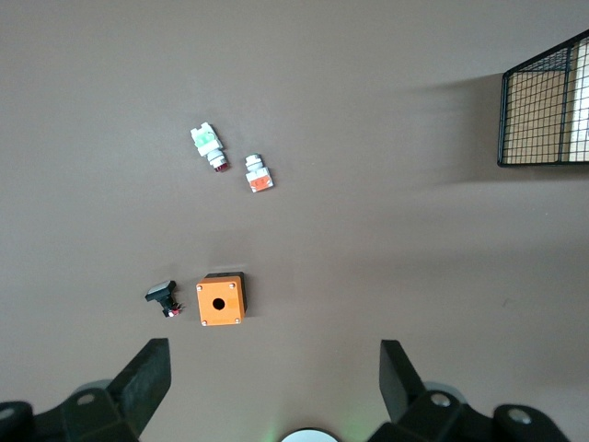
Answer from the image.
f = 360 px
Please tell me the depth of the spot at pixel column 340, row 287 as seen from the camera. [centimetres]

around 66.9 cm

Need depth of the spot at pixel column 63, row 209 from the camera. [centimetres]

around 66.8 cm

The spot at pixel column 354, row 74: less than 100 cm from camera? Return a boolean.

true

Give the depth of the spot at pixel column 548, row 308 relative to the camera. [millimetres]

around 658 mm

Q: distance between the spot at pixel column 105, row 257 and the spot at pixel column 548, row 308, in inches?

around 33.1 in

